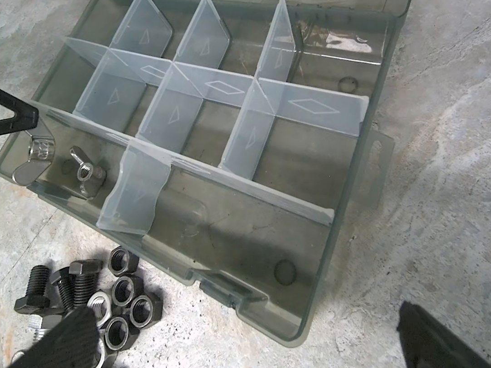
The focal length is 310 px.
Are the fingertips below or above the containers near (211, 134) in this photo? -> In the photo, the fingertips are below the containers near (211, 134).
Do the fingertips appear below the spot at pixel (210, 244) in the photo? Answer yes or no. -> Yes.
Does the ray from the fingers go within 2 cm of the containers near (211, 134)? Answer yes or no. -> no
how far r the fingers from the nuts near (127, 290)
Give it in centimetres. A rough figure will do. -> The nuts near (127, 290) are 18 cm away.
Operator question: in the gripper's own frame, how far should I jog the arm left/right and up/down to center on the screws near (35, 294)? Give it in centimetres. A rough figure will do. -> You'd move 17 cm left and 13 cm down.
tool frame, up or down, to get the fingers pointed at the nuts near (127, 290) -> The gripper should go down.
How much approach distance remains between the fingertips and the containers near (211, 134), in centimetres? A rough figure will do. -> Roughly 18 cm.
